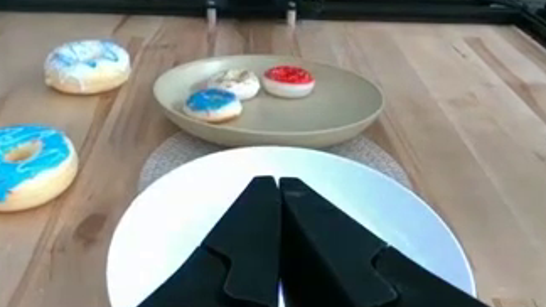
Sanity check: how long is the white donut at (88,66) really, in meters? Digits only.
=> 0.082
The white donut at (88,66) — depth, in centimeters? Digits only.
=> 52.5
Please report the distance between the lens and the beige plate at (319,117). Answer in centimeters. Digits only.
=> 47.5
